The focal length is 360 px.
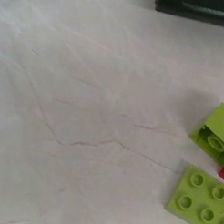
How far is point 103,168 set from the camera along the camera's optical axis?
22.4 cm

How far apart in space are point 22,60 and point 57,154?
64 mm

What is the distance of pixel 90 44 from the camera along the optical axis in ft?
0.818

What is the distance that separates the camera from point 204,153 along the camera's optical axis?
233 millimetres

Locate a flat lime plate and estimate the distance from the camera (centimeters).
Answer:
(218,209), 21.2 centimeters

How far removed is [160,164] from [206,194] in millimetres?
35

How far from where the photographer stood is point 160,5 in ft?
0.753

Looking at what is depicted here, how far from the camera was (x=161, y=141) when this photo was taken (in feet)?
0.764

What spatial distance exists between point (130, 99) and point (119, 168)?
4.7 cm

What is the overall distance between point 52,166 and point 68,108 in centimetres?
3.8

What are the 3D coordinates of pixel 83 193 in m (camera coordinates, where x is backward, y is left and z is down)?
(-0.218, 0.017, 0.050)

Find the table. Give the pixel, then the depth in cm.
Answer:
(15,117), 22.9 cm

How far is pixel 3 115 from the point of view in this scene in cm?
22.8

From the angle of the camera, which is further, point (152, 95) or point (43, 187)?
point (152, 95)

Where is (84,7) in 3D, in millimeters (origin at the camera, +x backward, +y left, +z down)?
(-257, 18, -70)

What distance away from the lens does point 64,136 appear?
228 millimetres

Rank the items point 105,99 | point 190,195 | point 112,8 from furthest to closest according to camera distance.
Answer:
point 112,8 > point 105,99 > point 190,195

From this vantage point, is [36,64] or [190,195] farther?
[36,64]

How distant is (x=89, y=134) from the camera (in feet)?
0.754
